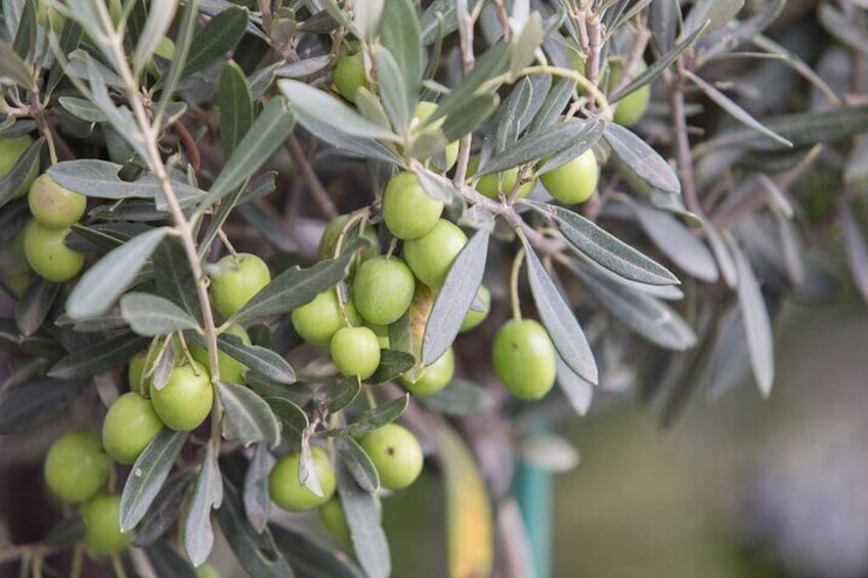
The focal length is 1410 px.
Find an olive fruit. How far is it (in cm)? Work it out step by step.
Location: (524, 358)
Endpoints: (513, 319), (535, 398)
Size in pixels = √((535 - 513)² + (398 - 319)²) = 82 px
True size ≈ 2.3 cm
Depth = focal length × true size / size in pixels = 1410 × 2.3 / 82 = 39.5 cm
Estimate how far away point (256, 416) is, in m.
0.354
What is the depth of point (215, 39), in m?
0.360
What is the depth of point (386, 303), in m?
0.356
